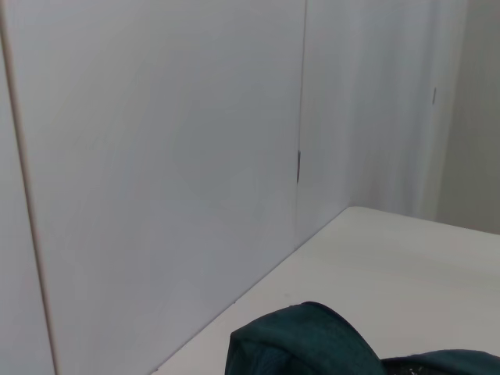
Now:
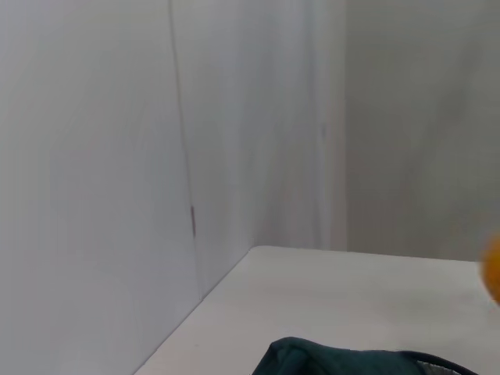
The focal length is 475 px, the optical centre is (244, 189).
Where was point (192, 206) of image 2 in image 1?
[299, 151]
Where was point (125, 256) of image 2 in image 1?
[233, 189]
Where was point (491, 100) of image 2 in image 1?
out of view
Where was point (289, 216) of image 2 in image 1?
[386, 182]
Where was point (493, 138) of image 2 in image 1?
out of view
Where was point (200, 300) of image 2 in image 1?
[292, 250]
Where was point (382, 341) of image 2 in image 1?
[495, 324]
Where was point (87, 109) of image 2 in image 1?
[220, 23]
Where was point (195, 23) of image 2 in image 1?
out of view
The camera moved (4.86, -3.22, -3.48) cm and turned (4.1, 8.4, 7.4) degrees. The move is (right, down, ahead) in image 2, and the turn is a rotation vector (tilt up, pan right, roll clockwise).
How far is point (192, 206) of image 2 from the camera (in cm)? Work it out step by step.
Match in image 1: (299, 151)
Lens distortion: small
Without the rotation = (299, 151) rotated by (-4.1, -8.4, -7.4) degrees = (226, 183)
Disparity in x = 226 − 192 = 34 px
Pixels from centre = 226 − 244 = -18 px
Depth = (focal length × move right − pixels from centre × move ahead) / disparity = (475 × 4.86 − (-18) × (-3.48)) / 34 = (2308.5 − 62.64) / 34 = 2245.86 / 34 = 66.1 cm
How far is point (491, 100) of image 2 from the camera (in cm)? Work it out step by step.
Match in image 1: out of view, so can't triangulate
Estimated depth ≈ 148.2 cm
